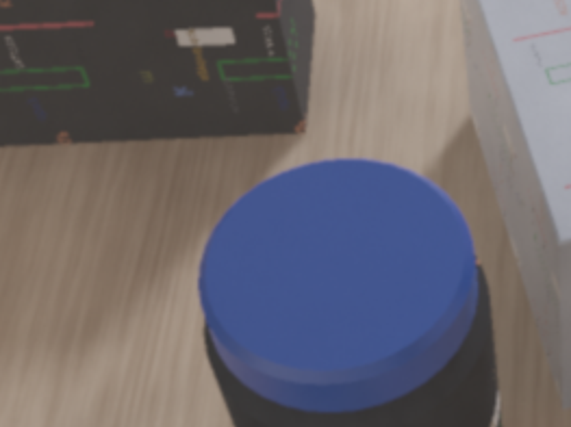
Input: How far is point (278, 220) from where the picture was taken?
Output: 31.8 centimeters.
Input: How far apart, point to point, are point (257, 1) and the jar near (365, 341)?
Output: 18.7 centimeters.
Input: Which is closer to the camera if you compare the jar near (365, 341) and point (187, 11)?
Output: The jar near (365, 341).
Input: How far is point (487, 124) from point (226, 254)?
Output: 16.5 centimeters.
